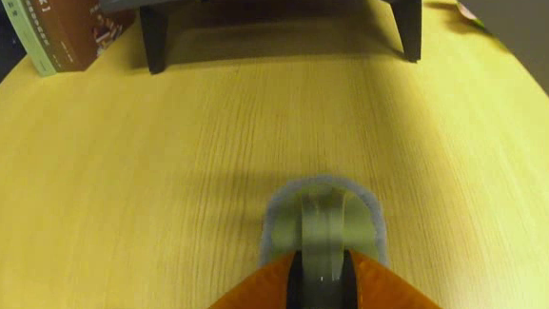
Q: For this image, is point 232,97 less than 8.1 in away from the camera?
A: no
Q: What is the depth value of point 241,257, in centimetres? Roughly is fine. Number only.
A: 21
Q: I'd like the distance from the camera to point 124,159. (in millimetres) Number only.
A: 283
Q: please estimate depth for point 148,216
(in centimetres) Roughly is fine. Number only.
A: 24
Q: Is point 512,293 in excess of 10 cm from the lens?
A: yes
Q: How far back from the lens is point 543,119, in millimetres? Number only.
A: 243
